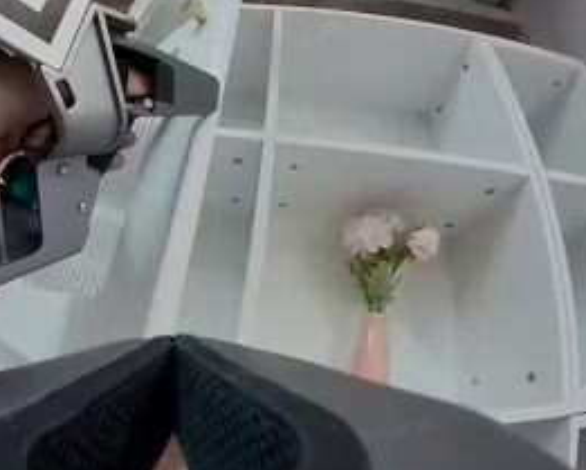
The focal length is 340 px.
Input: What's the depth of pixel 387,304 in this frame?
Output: 560mm
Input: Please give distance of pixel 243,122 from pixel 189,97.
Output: 558mm
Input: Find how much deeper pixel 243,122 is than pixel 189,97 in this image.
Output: 532mm
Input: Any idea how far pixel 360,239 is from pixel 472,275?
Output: 251mm
